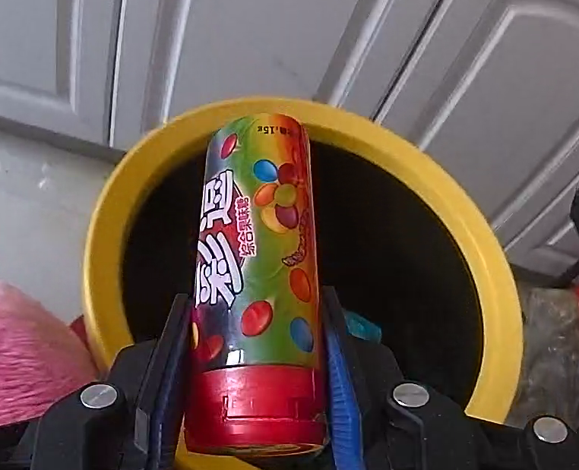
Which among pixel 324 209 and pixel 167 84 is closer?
pixel 324 209

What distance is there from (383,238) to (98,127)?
0.574 m

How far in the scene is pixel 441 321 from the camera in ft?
1.135

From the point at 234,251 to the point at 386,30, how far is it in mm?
549

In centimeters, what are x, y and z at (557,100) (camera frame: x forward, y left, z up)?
(61.6, -41.7, 19.6)

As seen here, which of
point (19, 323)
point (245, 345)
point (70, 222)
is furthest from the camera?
point (70, 222)

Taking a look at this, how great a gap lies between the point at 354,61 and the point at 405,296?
366 mm

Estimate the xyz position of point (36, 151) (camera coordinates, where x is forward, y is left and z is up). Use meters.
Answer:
(0.841, 0.510, 0.164)

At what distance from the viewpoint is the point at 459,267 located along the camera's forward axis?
1.098 feet

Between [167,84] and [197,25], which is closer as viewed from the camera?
[197,25]

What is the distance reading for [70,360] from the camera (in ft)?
0.524

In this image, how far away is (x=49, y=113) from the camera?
726 mm

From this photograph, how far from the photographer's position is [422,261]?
14.41 inches

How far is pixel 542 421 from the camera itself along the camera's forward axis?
0.074 m

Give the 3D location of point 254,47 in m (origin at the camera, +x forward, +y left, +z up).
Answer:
(0.606, 0.045, 0.257)

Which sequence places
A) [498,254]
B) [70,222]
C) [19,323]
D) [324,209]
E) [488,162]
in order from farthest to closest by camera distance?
1. [70,222]
2. [488,162]
3. [324,209]
4. [498,254]
5. [19,323]

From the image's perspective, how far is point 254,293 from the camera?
10.3 cm

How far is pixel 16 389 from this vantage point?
5.12 inches

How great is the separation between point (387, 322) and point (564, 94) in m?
0.480

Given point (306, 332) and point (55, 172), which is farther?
point (55, 172)

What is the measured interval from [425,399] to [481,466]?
0.056 ft

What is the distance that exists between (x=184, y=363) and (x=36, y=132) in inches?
34.38

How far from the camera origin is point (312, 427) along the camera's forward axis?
93 mm
